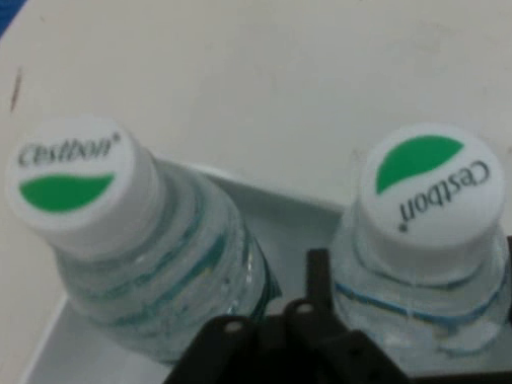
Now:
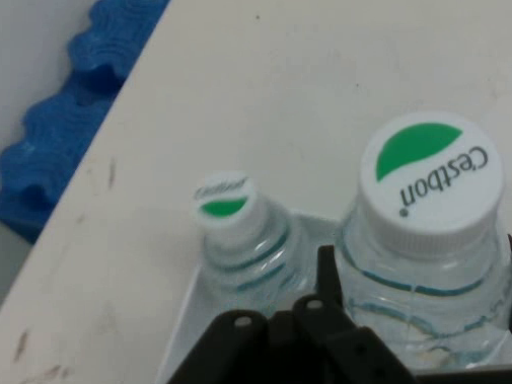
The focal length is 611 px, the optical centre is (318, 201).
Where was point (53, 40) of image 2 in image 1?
out of view
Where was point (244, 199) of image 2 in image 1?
[108, 177]
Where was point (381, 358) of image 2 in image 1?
on the gripper
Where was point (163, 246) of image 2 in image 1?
hidden
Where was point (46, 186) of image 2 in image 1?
out of view
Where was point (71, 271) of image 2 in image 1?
out of view
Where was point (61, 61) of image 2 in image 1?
out of view
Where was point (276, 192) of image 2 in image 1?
[234, 138]
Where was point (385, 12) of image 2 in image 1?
out of view
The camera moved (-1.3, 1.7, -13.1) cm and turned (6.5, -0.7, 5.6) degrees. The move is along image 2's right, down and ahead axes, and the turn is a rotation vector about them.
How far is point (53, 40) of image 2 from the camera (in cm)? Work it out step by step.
Same point in image 1: out of view, so can't triangulate
Estimated depth: about 66.7 cm
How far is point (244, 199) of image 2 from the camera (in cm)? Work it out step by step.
Same point in image 1: (108, 177)
Lens distortion: small
Corrected for the turn = (108, 177) rotated by (-6.5, 0.7, -5.6) degrees = (118, 267)
Disparity in x = 118 - 244 = -126 px
Pixels from centre = 118 - 318 = -200 px
Depth = (focal length * move right - pixels from centre * move ahead) / disparity = (611 * (-1.3) - (-200) * (-13.1)) / (-126) = (-794.3 - 2620) / (-126) = -3414.3 / (-126) = 27.1 cm
